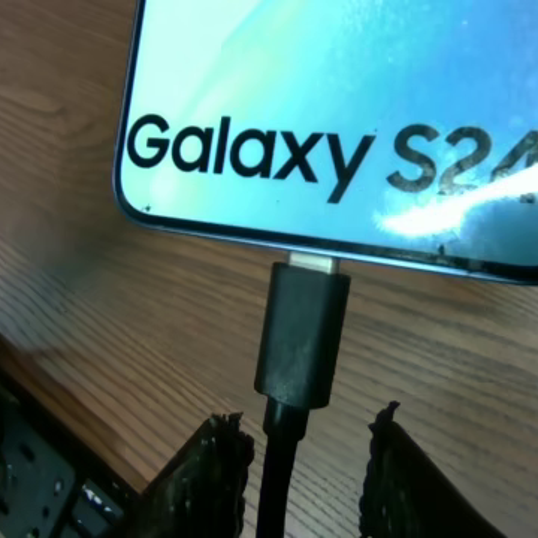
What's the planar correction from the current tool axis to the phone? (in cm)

1 cm right; 6 cm up.

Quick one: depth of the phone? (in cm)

7 cm.

